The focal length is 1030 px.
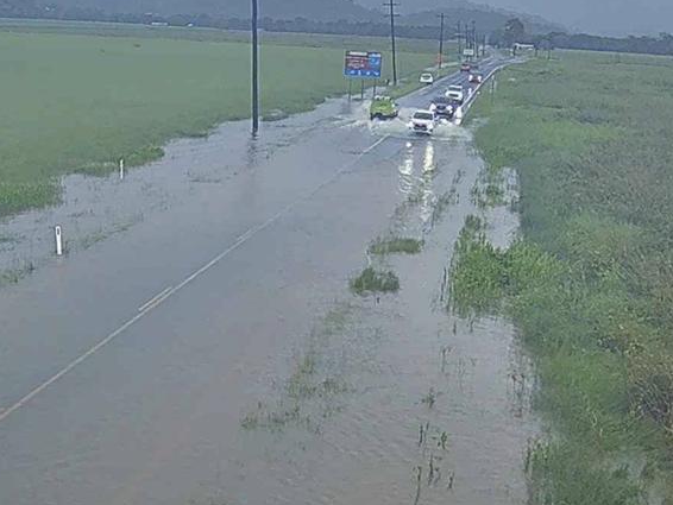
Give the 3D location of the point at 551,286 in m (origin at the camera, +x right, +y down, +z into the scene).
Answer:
(4.36, 0.70, 21.02)

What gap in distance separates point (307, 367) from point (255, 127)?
108 feet

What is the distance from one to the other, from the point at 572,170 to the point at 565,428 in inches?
850

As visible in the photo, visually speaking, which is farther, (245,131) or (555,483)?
(245,131)

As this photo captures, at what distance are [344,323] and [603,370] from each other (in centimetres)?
511

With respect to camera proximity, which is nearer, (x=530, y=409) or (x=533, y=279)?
(x=530, y=409)

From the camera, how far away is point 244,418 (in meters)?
14.7

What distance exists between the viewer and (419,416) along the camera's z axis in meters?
15.2

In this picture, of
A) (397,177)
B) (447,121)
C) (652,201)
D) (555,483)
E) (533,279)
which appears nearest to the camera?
(555,483)

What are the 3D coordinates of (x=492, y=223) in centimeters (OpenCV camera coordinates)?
(441, -80, 2914)

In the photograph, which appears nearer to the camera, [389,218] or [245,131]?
[389,218]

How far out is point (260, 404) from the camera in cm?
1532

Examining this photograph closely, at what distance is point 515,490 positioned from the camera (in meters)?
12.9

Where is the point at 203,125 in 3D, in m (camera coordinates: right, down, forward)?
(-6.49, -6.23, 50.48)

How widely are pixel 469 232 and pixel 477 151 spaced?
18357 mm

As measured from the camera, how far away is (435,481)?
1312 centimetres

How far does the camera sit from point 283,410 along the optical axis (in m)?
15.1

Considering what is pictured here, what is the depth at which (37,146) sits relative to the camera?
39.4 metres

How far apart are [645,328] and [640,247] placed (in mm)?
6264

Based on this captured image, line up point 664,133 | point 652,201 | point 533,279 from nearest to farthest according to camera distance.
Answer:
point 533,279 < point 652,201 < point 664,133

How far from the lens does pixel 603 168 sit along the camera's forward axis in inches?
1363

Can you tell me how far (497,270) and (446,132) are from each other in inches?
1238

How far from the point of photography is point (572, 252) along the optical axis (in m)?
23.6
